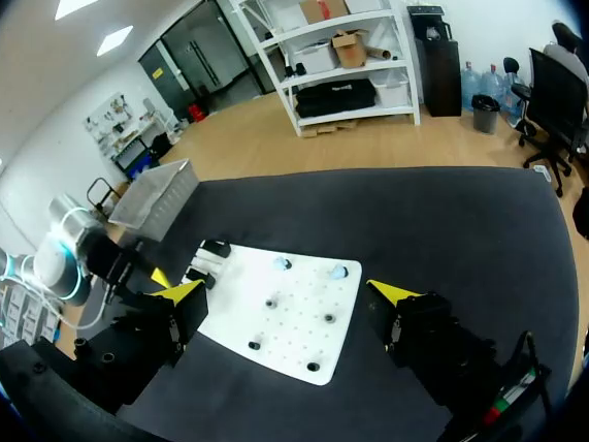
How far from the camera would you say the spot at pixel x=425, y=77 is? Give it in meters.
Roughly 1.364 meters from the viewpoint.
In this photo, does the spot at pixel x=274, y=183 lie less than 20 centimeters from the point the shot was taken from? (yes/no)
No.
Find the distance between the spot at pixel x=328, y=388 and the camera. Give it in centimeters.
Estimated at 18.7 centimeters.
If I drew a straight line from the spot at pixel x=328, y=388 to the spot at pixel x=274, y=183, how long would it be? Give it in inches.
Straight line: 14.9 inches.
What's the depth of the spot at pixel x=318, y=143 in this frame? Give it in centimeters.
It's about 186.3 centimeters away.
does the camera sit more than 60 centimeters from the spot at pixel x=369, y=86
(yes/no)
Yes.
